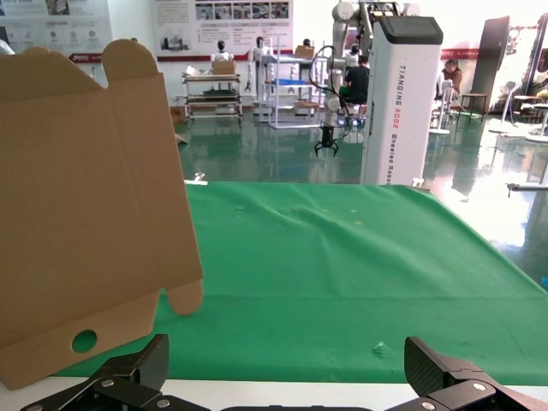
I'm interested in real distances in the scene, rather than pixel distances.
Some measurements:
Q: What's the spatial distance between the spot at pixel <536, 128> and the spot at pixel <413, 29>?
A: 3564 mm
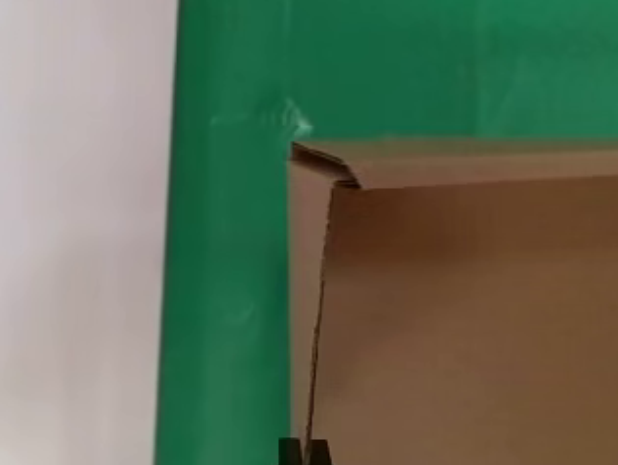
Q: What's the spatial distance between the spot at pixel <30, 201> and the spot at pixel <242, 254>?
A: 75 mm
